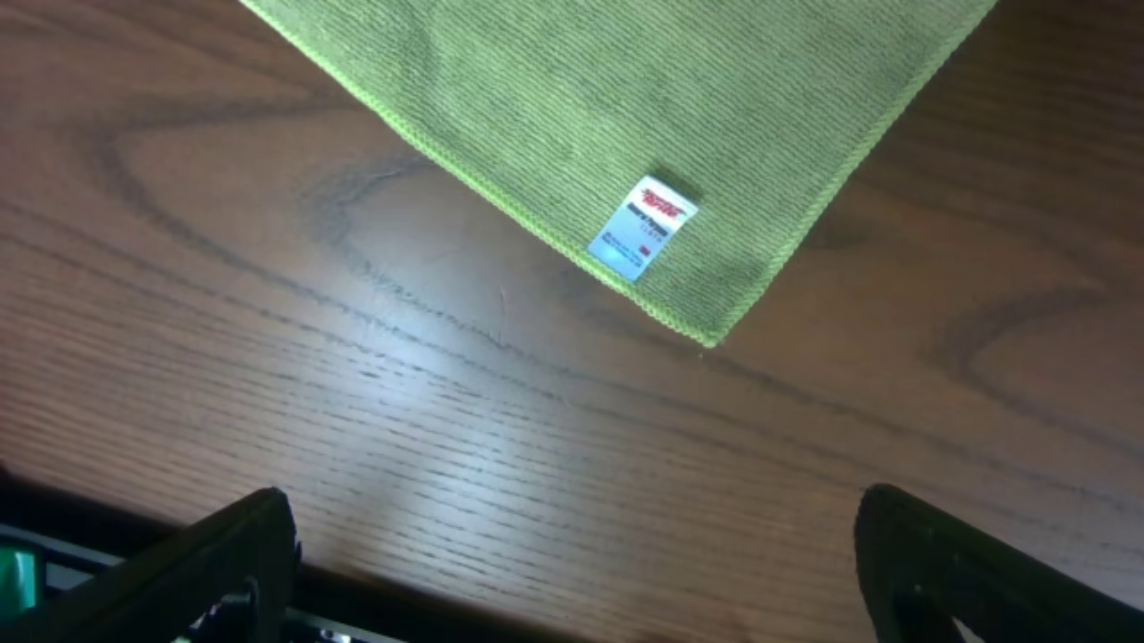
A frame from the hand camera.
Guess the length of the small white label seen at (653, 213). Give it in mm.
34 mm

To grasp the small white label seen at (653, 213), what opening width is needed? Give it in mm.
20 mm

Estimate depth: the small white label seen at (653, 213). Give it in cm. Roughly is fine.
20 cm

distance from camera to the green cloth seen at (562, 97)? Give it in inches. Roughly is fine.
8 in

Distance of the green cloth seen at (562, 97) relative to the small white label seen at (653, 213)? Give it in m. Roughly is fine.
0.05 m

